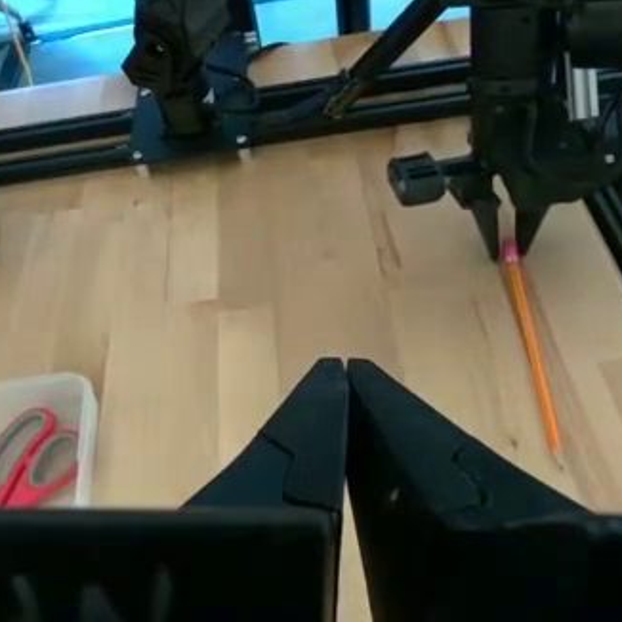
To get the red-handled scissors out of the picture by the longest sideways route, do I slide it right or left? Right
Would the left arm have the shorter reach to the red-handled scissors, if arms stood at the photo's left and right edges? Yes
